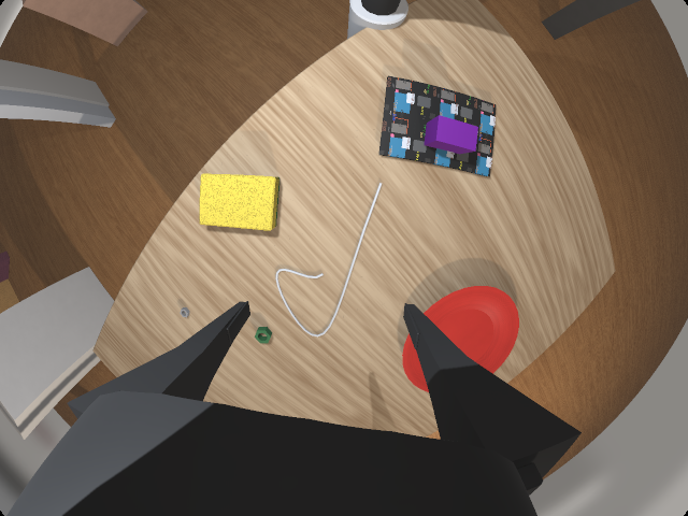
Input: What's the distance from my viewpoint to the book near 414,117? (in cm) Reply in plain English.
Output: In this image, the depth of the book near 414,117 is roughly 33.0 centimetres.
Input: If I'm looking through this camera, how far away is the nut near 266,332? (in cm) Reply in plain English.
Output: The nut near 266,332 sits 41.7 centimetres from the camera.
Input: Depth reading at the plate near 470,328? (in cm) Reply in plain English.
Output: The camera sees the plate near 470,328 at a depth of 43.5 centimetres.
